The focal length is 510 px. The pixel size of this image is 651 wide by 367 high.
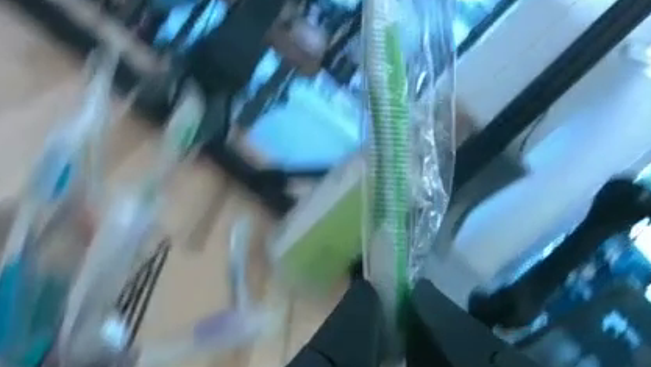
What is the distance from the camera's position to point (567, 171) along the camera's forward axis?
166.80 inches

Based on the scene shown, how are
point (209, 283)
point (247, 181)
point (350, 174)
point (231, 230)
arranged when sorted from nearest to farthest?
point (209, 283) < point (350, 174) < point (231, 230) < point (247, 181)

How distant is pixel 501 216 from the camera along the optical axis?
439.9 centimetres

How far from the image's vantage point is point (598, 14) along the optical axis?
26.85 inches

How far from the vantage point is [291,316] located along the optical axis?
60.9 cm

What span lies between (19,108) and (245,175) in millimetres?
312

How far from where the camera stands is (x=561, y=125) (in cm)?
436.4

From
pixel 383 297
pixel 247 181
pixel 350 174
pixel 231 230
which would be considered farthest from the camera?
pixel 247 181

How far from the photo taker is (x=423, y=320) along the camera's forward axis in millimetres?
81

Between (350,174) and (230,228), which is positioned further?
(230,228)

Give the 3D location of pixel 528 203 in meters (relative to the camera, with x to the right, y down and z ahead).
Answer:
(1.771, 0.178, 4.327)

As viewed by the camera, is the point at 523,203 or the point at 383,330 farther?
the point at 523,203

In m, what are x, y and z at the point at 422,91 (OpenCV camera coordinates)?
(0.021, -0.020, 0.112)

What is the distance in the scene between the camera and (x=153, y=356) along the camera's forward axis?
422 mm

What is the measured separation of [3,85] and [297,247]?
14.45 inches

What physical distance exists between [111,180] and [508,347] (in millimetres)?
550

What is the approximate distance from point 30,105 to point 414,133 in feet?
1.852

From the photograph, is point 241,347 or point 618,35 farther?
point 618,35

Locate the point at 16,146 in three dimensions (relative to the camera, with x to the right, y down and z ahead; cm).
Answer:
(-29.6, -3.5, 49.6)

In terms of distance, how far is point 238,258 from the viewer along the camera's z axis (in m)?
0.620

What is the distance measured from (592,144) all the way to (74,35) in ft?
14.214

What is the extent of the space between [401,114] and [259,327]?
1.582 feet

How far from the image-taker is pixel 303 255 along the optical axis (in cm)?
63.9
